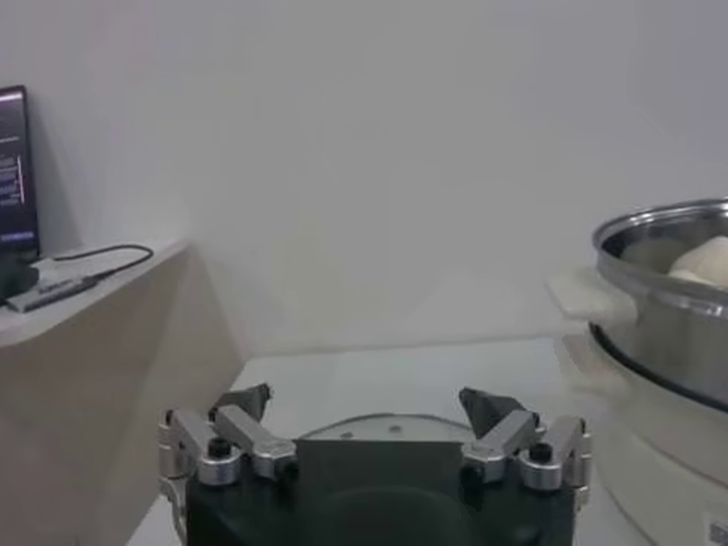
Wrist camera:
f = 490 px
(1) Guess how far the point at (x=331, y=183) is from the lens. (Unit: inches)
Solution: 27.3 inches
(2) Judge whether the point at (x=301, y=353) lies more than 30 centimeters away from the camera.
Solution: Yes
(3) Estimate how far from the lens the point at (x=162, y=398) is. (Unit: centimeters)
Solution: 81.2 centimeters
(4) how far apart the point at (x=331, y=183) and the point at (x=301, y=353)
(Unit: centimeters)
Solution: 26.6 centimeters
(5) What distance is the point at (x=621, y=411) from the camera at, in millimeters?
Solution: 371 millimeters
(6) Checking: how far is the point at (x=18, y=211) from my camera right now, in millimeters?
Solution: 699 millimeters
